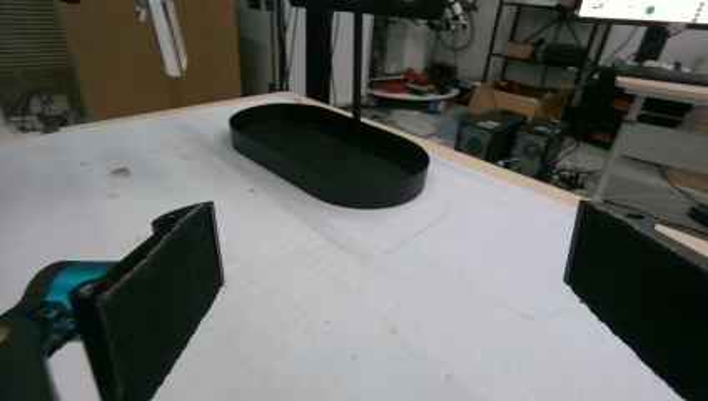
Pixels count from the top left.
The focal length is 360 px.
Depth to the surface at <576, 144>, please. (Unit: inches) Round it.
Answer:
97 in.
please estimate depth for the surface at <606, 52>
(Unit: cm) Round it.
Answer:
I'd say 256 cm.
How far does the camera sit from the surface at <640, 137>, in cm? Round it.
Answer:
149 cm from the camera.
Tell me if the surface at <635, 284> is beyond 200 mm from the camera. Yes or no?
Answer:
No.
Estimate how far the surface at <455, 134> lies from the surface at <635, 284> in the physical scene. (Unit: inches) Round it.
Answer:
It comes to 107 in.
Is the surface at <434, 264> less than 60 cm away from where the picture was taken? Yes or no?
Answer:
Yes.
